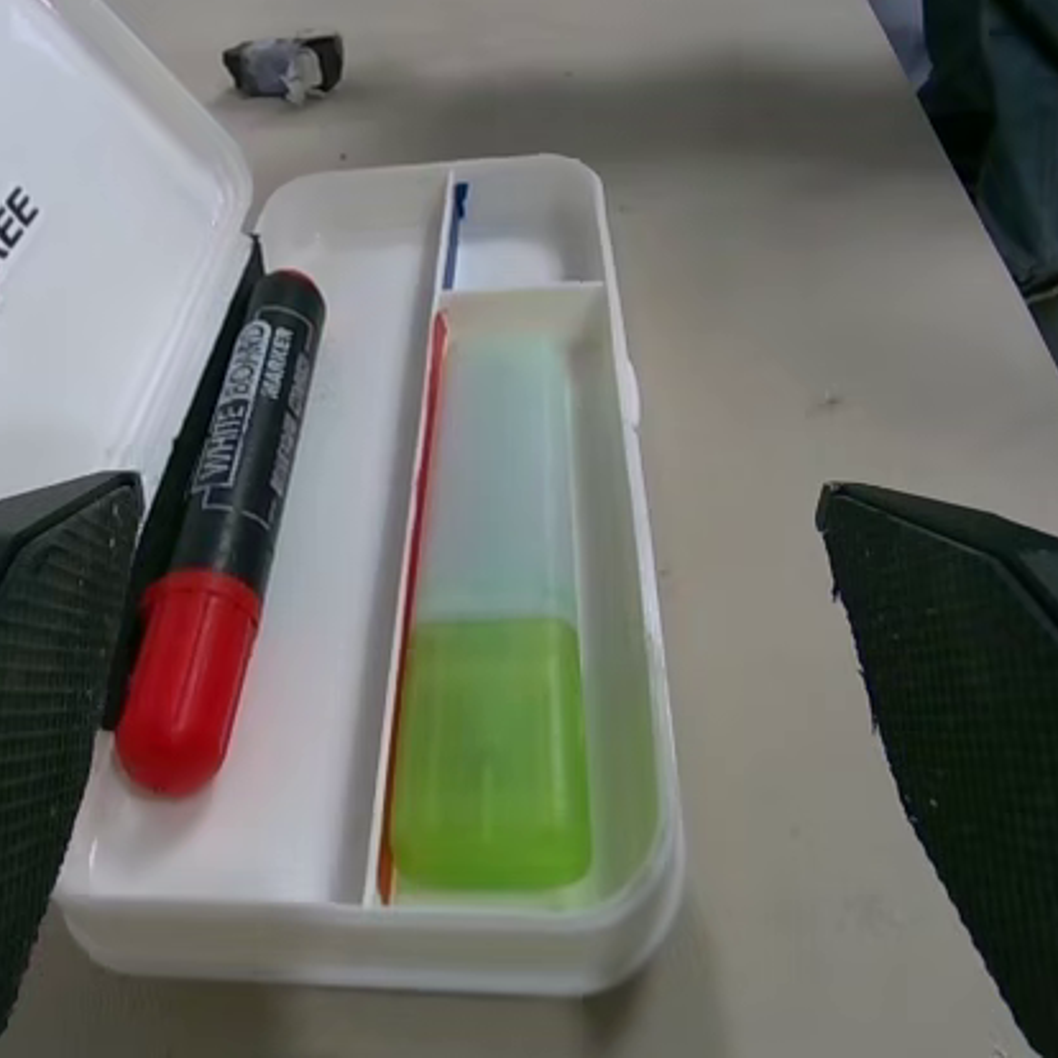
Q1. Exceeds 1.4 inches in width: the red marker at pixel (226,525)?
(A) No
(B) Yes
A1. A

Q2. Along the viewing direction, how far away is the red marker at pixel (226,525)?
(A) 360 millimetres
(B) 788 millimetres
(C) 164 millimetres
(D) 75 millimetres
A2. C

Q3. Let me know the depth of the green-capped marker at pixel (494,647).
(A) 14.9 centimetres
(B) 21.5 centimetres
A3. A

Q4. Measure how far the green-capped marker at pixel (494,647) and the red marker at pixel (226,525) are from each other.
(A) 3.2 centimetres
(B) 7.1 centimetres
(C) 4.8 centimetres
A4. C

